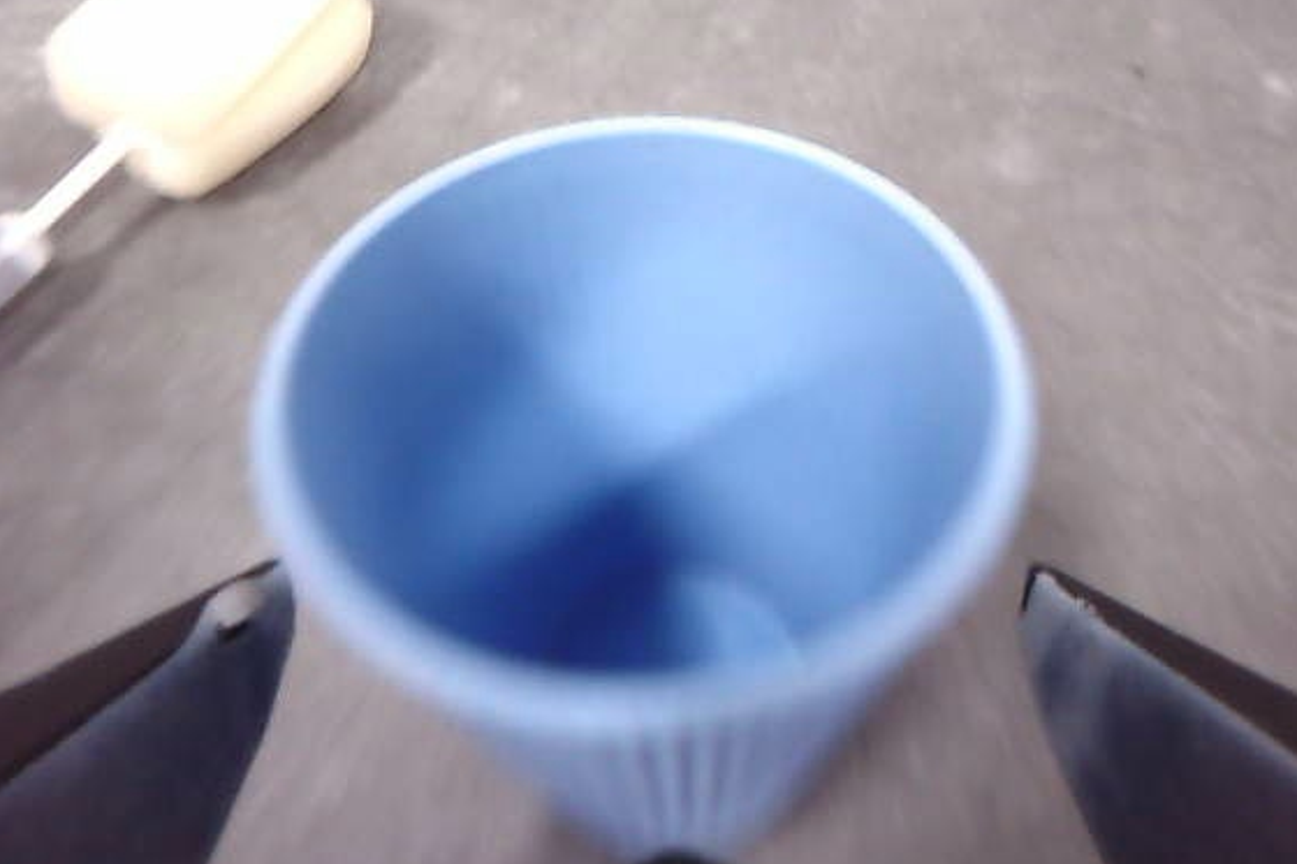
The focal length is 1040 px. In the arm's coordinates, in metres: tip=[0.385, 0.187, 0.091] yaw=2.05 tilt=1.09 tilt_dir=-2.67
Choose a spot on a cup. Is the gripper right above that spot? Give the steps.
Cup: at (645, 503)
Going straight down, the gripper lands at: (655, 793)
Gap right in the image ≈ -0.003 m
Gap up in the image ≈ 0.035 m
Image right, in the arm's axes = (cos(yaw), sin(yaw)) = (cos(2.05), sin(2.05)) = (-0.461, 0.887)
Image up, in the arm's axes = (-sin(yaw), cos(yaw)) = (-0.887, -0.461)
Move = gap right · image right + gap up · image up = -0.003 · (-0.461, 0.887) + 0.035 · (-0.887, -0.461) = (-0.030, -0.019) m
New position = tip + move = (0.385, 0.187) + (-0.030, -0.019) = (0.355, 0.168) m
Distance to move = √((-0.030)² + (-0.019)²) = 0.036 m
Lined up (within 0.02 m)? 0.036 ≥ 0.02, so no
